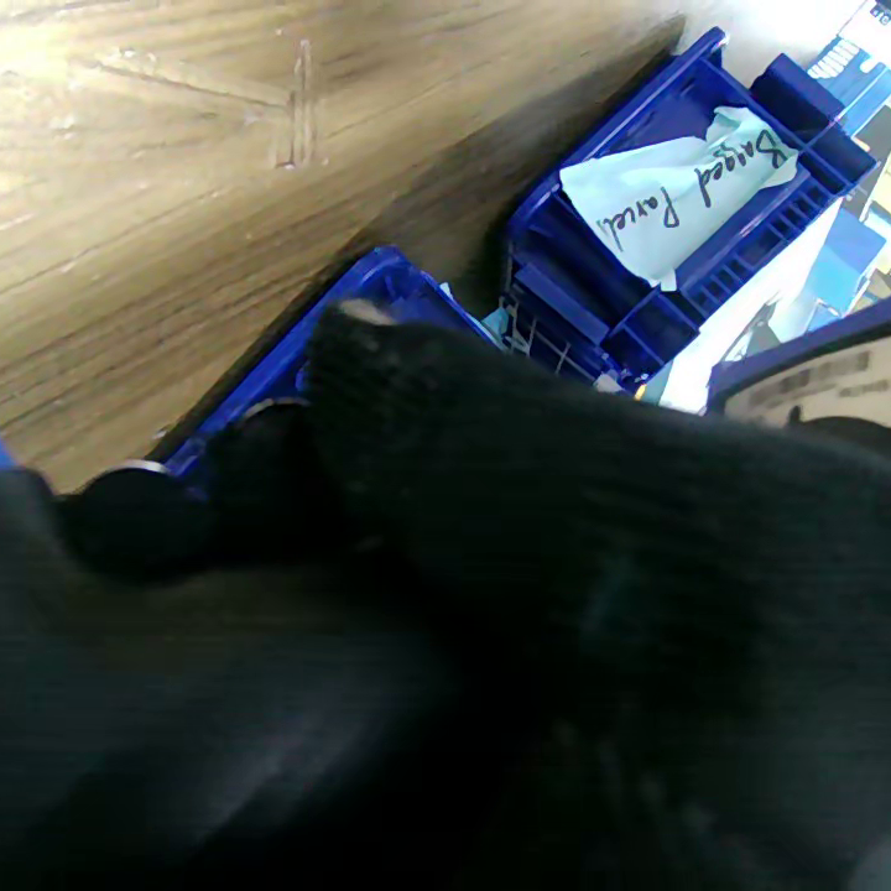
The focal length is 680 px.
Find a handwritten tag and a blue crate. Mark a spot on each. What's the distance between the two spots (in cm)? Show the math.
Handwritten tag: pixel (655, 196), depth ~ 42.0 cm
Blue crate: pixel (615, 323), depth ~ 41.4 cm
Difference in the image plane ~ 8.5 cm
Depth difference = 42.0 - 41.4 = 0.6 cm
Total distance = sqrt(difference in the image plane**2 + depth difference**2) = sqrt(8.5**2 + 0.6**2) = 8.5 cm
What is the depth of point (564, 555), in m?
0.070
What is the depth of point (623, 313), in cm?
41.0
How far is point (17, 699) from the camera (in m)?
0.062
